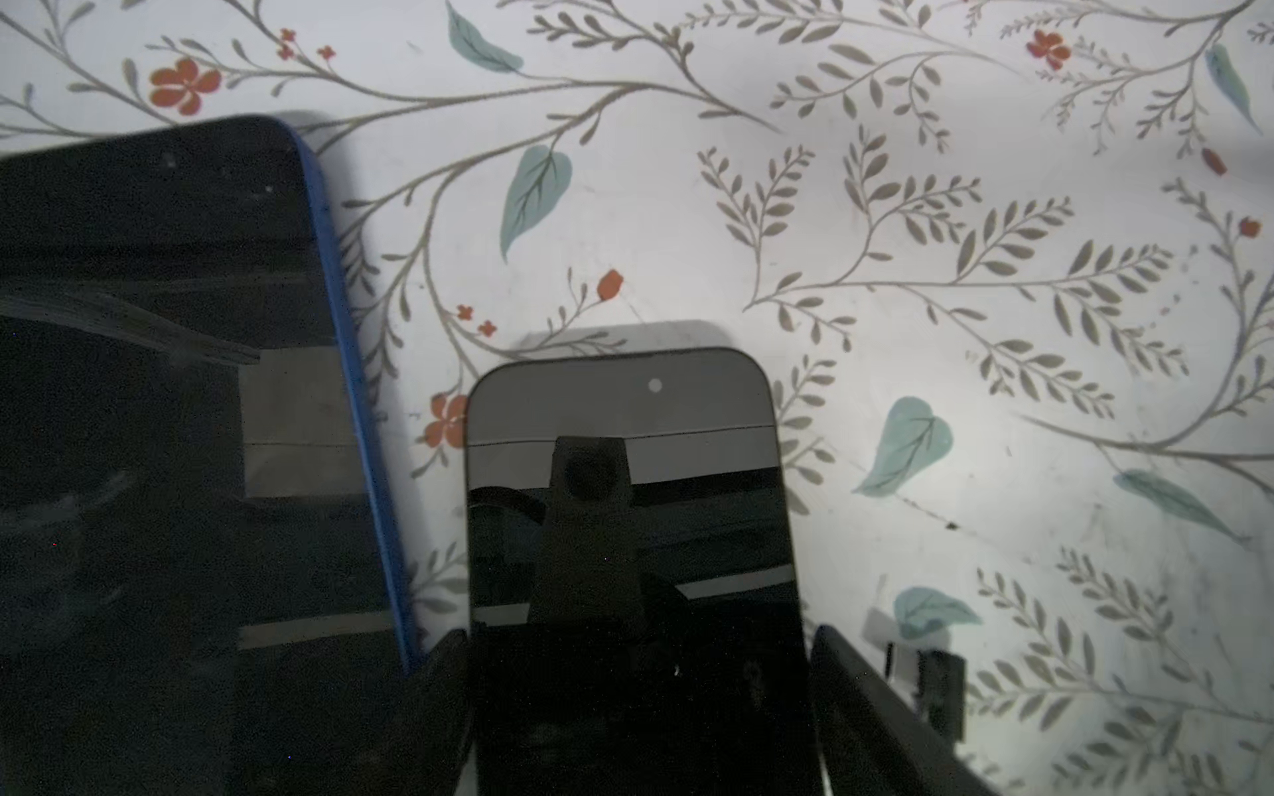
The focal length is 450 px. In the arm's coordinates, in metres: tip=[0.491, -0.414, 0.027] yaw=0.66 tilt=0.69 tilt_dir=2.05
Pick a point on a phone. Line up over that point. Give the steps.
Phone: pixel (639, 664)
Where the gripper would land: (636, 650)
Error right in the image ≈ 0.000 m
Error up in the image ≈ -0.001 m
Image right, in the arm's axes = (cos(yaw), sin(yaw)) = (cos(0.66), sin(0.66)) = (0.790, 0.613)
Image up, in the arm's axes = (-sin(yaw), cos(yaw)) = (-0.613, 0.790)
Move = error right · image right + error up · image up = 0.000 · (0.790, 0.613) + (-0.001) · (-0.613, 0.790) = (0.001, -0.001) m
Goal = tip + move = (0.491, -0.414) + (0.001, -0.001) = (0.492, -0.415) m
Distance to move = √(0.001² + (-0.001)²) = 0.001 m
Lined up to begin with (within 0.02 m)? 0.001 < 0.02, so yes
